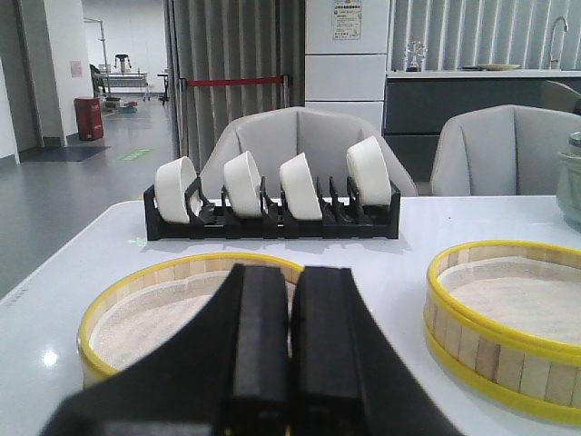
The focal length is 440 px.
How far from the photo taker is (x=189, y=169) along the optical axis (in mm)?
766

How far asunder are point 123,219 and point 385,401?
2.660ft

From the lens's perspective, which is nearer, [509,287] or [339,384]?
[339,384]

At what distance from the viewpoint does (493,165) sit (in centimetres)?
108.9

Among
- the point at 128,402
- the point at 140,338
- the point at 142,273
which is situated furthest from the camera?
the point at 142,273

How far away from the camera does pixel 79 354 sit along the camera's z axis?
34.6cm

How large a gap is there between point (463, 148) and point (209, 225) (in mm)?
682

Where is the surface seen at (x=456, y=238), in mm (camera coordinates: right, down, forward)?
(266, 66, 722)

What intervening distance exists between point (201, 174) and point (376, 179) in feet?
1.374

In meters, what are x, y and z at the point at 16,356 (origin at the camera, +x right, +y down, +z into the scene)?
(-0.268, 0.155, 0.438)

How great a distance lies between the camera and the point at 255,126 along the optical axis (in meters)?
1.065

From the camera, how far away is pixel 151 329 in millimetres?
433

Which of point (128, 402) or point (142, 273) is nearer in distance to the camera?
point (128, 402)

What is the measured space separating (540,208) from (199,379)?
93.6cm

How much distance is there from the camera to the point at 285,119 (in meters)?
1.090

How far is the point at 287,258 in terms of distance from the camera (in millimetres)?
653

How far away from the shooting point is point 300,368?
79mm

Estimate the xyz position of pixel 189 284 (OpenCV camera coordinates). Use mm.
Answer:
(-114, 97, 498)

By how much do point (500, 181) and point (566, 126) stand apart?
0.199m

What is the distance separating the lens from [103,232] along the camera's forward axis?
75.3 centimetres

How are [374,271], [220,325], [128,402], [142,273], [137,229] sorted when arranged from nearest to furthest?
[128,402] < [220,325] < [142,273] < [374,271] < [137,229]

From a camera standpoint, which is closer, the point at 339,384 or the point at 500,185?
the point at 339,384

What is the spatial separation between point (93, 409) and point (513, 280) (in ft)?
1.768
